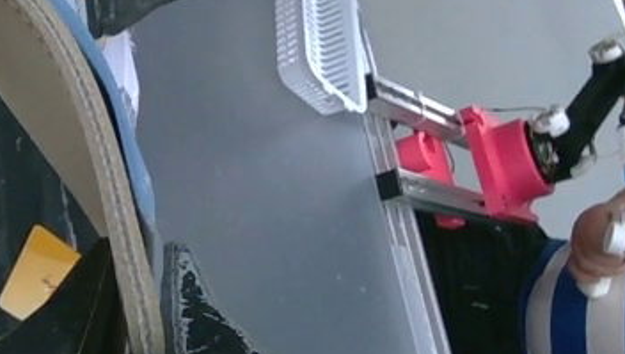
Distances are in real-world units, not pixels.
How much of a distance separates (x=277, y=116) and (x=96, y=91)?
1.961 ft

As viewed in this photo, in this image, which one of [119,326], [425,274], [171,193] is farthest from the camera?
[425,274]

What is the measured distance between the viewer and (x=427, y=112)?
0.981 m

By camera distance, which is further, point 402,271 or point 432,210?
point 432,210

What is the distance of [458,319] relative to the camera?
3.585 ft

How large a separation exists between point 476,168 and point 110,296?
0.987 m

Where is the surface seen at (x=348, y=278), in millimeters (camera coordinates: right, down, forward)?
(30, 92, 721)

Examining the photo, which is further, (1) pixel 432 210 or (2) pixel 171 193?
(1) pixel 432 210

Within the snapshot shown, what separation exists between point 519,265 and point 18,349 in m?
1.143

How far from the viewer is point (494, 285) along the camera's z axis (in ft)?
3.736

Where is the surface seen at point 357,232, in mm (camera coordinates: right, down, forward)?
(40, 52, 765)

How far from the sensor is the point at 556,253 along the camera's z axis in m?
1.210

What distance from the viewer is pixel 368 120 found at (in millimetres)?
883

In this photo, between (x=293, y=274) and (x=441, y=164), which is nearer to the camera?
(x=293, y=274)

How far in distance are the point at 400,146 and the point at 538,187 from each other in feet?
0.786

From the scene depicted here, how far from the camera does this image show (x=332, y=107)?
0.768 meters

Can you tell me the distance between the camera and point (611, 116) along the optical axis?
1085mm

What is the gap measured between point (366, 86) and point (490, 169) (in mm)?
284

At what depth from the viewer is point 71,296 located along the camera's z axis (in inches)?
4.16

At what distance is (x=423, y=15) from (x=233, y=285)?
7.481 ft

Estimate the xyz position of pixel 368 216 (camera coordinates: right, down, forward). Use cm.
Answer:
(5.3, 3.8, 79.9)

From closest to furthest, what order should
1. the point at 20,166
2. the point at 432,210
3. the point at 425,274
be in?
the point at 20,166, the point at 425,274, the point at 432,210

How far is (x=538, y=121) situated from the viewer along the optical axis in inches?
41.86
